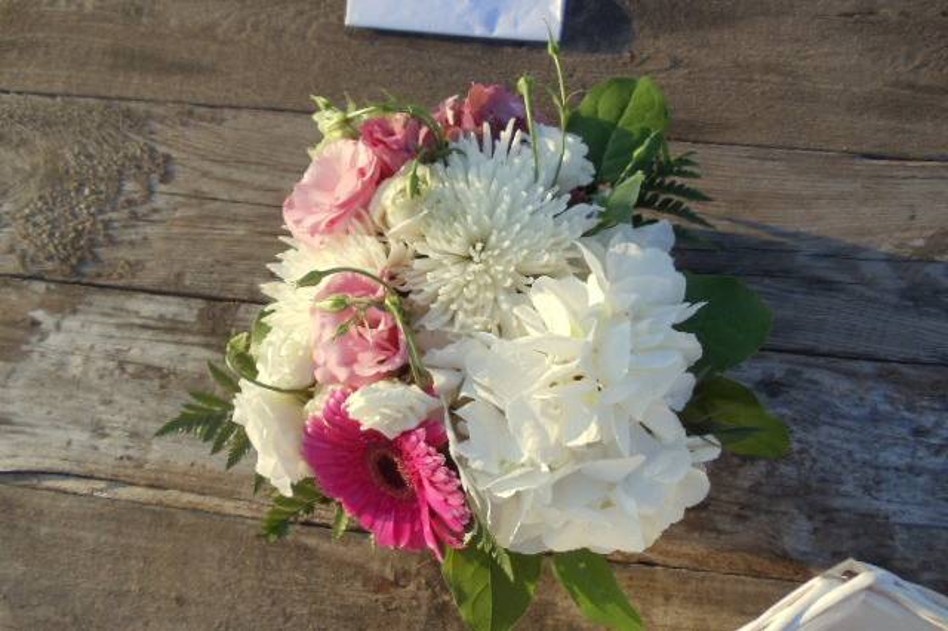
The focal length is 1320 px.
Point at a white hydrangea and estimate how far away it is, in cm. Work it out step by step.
Location: (584, 405)
Opposite edges: (542, 550), (637, 230)
Span in the image = √((637 - 542)² + (550 - 230)²) = 334 px
Real span ≈ 14.4 cm
Distance from the camera = focal length × real span / span in the image = 1320 × 14.4 / 334 = 56.9 cm
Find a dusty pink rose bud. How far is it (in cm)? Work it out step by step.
Location: (356, 336)
Opposite edges: (344, 274), (365, 384)
Span in the image = √((365 - 344)² + (384 - 274)²) = 112 px
Real span ≈ 5.0 cm
Distance from the camera = focal length × real span / span in the image = 1320 × 5.0 / 112 = 58.9 cm
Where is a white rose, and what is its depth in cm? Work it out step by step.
Location: (273, 433)
Opposite edges: (245, 379), (292, 493)
Span in the image = √((292 - 245)² + (493 - 379)²) = 123 px
Real span ≈ 5.7 cm
Distance from the camera = focal length × real span / span in the image = 1320 × 5.7 / 123 = 61.2 cm
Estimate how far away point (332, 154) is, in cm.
61.7
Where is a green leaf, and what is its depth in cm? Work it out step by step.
Location: (618, 122)
Opposite edges: (590, 159), (651, 79)
Span in the image = √((651 - 590)² + (159 - 79)²) = 101 px
Real span ≈ 5.2 cm
Distance from the camera = focal length × real span / span in the image = 1320 × 5.2 / 101 = 68.0 cm
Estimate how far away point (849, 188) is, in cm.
82.8
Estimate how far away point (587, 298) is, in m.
0.57
